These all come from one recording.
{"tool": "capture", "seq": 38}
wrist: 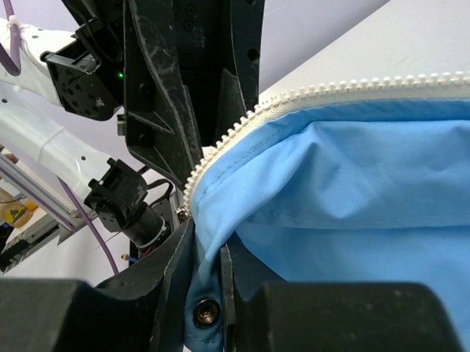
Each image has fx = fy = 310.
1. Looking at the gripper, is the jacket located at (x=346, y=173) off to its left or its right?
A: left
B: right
B
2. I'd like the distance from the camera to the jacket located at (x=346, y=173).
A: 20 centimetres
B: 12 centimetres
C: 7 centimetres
B
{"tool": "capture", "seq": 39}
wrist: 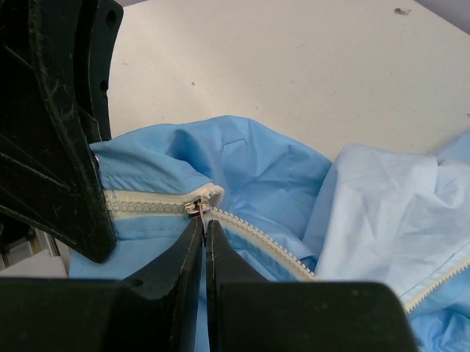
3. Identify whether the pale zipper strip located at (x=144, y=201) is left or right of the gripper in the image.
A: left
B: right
A
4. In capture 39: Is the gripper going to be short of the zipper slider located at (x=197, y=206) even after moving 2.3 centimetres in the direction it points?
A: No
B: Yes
A
